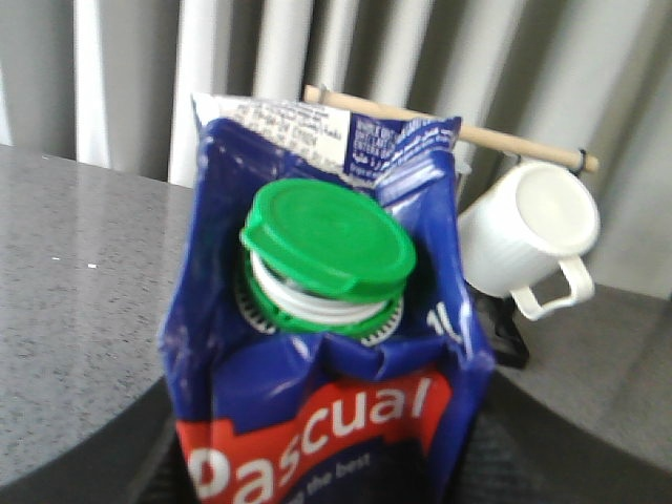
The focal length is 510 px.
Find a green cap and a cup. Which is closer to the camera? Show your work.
Green cap: at (320, 233), depth ≈ 7.9 cm
Cup: at (530, 226), depth ≈ 37.1 cm
Comparison: 7.9 < 37.1
Closer: green cap
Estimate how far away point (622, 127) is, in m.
0.612
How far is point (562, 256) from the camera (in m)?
0.369
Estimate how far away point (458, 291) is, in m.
0.079
